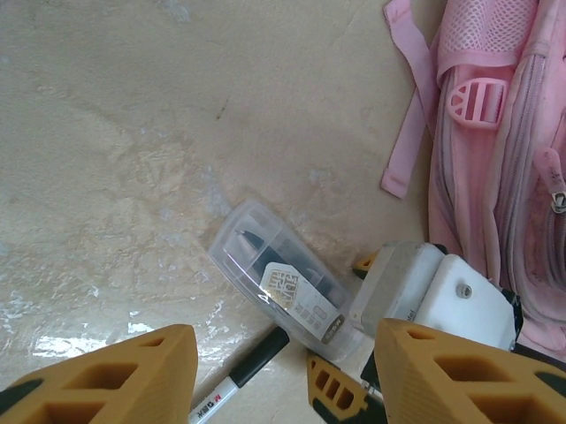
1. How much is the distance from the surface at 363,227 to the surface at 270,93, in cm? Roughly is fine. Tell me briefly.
Just about 11 cm.
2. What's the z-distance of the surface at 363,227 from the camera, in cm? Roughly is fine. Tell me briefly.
Depth: 25 cm.
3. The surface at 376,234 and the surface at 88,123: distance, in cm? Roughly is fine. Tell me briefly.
About 20 cm, straight-line.
